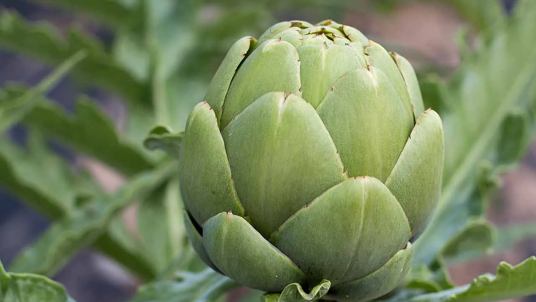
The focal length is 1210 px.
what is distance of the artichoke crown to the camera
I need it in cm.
43.2 cm
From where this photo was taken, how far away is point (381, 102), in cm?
43.8 cm
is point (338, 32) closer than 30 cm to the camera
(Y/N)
N
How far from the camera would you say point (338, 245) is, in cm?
44.1 cm
